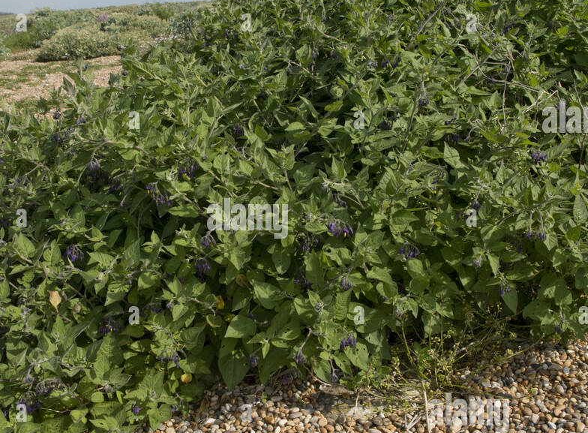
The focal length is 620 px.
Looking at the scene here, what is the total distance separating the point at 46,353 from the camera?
9.38ft

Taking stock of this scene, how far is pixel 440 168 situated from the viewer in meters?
3.27

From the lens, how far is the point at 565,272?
3264 mm

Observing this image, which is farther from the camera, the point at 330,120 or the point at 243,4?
the point at 243,4

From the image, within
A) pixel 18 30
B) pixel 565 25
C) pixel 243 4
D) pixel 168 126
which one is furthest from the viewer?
pixel 18 30

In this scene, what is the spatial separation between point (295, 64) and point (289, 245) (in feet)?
4.71

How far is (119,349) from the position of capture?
316cm

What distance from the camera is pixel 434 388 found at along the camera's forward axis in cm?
330

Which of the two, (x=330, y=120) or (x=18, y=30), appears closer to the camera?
(x=330, y=120)

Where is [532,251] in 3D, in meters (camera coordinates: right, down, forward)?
(1.23, 0.18, 3.30)

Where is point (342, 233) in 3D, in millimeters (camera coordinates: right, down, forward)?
(243, 90, 3180)

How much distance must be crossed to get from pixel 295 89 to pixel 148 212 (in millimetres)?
1198

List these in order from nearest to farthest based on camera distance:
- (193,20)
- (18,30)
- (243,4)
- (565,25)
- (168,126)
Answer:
(168,126) → (565,25) → (243,4) → (193,20) → (18,30)

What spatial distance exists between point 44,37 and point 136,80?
12773 mm

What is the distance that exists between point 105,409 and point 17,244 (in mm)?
1050

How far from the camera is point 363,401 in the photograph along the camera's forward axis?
10.7 feet

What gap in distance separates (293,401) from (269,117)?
171 centimetres

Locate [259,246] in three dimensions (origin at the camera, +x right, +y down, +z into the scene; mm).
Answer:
(-182, 160, 3257)

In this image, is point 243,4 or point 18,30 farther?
point 18,30

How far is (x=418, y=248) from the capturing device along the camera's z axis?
3.20 meters

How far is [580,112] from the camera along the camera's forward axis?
360 cm

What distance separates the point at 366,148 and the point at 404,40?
4.41 ft

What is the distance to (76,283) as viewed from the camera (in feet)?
11.4
